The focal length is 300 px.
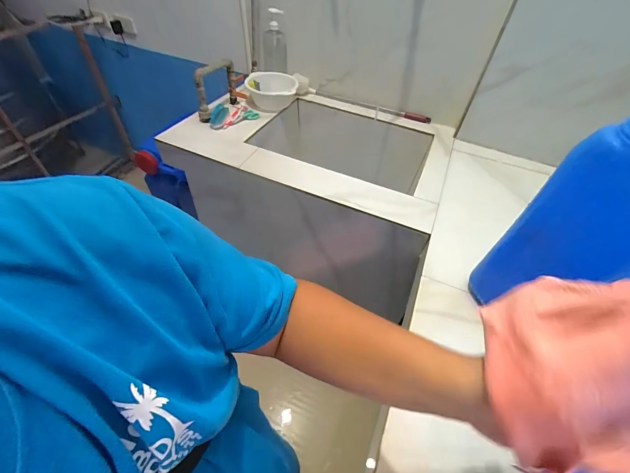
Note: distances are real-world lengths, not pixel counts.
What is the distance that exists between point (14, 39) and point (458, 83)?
2347mm

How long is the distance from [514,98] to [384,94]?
0.439 metres

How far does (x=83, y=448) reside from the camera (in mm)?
158

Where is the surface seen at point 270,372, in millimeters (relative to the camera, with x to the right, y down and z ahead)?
(-255, 773, 1677)

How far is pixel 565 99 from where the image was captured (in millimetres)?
894

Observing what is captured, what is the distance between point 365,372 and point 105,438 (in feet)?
0.658

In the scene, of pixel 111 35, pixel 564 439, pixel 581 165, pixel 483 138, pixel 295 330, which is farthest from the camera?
pixel 111 35

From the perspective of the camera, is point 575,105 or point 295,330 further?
point 575,105

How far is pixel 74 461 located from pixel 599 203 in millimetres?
586

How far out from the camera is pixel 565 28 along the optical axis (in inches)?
30.38

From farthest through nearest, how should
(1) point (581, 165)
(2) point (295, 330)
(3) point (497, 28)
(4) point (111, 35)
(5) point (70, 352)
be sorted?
(4) point (111, 35) > (3) point (497, 28) > (1) point (581, 165) > (2) point (295, 330) > (5) point (70, 352)

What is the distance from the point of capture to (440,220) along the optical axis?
31.46 inches

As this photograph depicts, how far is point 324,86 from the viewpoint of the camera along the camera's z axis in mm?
1274

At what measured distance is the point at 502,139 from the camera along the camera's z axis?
1057mm

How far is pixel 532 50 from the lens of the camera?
2.734 feet

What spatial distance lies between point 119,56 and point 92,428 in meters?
2.185

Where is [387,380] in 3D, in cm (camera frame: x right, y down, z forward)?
(6.5, 13.1, 26.9)

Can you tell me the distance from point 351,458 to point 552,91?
1625mm

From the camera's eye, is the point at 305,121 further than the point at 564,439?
Yes

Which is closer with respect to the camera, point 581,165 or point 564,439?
point 564,439

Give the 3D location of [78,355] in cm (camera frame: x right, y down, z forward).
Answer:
(-12.6, 6.3, 15.7)

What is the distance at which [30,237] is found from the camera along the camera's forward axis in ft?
0.533

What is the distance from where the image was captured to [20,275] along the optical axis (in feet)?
0.522
